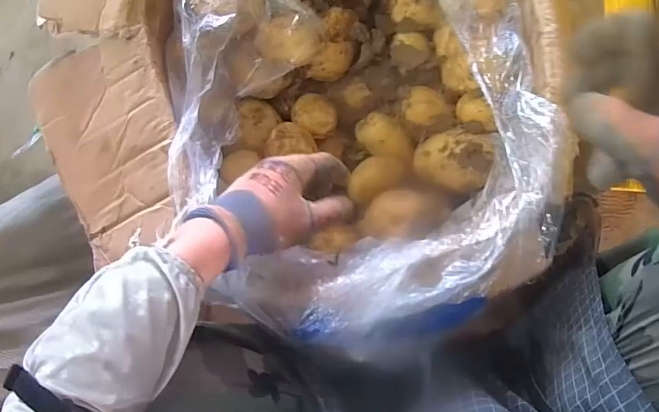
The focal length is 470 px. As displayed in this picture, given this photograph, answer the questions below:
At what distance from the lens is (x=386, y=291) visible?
37.4 centimetres

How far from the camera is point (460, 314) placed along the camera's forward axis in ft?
1.31

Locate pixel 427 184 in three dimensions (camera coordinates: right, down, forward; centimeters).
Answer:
(11.9, -2.7, 56.4)

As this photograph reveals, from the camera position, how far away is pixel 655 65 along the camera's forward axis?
16.7cm

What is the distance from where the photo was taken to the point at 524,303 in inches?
23.87

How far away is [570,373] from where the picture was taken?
0.39 m

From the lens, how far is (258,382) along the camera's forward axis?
1.236 ft

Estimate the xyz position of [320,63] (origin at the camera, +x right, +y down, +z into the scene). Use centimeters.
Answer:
(-1.5, -17.1, 55.0)

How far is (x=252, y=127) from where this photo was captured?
583 mm

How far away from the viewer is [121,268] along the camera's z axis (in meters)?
0.31

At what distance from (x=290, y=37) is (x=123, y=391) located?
395 mm

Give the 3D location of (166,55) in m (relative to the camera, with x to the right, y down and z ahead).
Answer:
(-0.201, -0.176, 0.518)

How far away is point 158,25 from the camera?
50.9cm

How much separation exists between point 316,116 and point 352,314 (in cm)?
26.8
